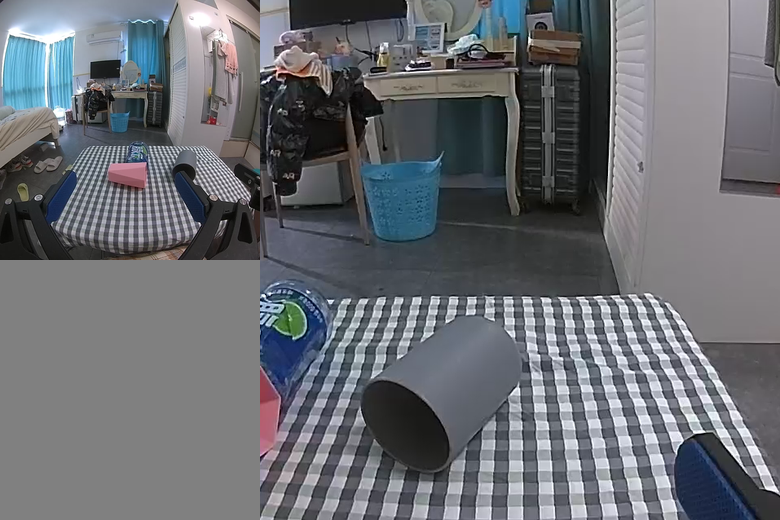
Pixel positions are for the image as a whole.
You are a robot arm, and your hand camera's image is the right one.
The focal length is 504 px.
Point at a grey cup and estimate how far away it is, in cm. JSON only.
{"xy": [442, 402], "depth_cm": 28.7}
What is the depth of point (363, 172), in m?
2.066
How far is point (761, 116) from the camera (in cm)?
105.7
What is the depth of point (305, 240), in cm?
219.6
